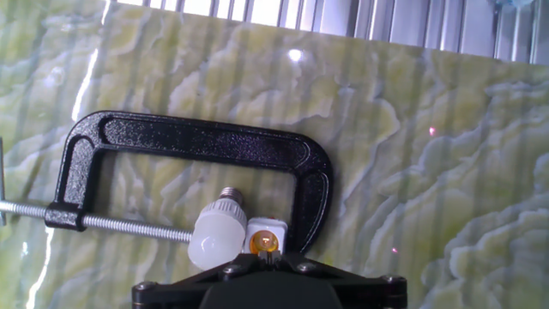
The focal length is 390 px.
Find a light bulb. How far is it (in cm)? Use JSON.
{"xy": [220, 226], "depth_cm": 35.7}
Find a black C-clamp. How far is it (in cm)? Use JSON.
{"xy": [111, 131], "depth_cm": 42.9}
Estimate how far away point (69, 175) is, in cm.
42.3
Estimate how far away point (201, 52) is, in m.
0.445
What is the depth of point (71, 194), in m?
0.419
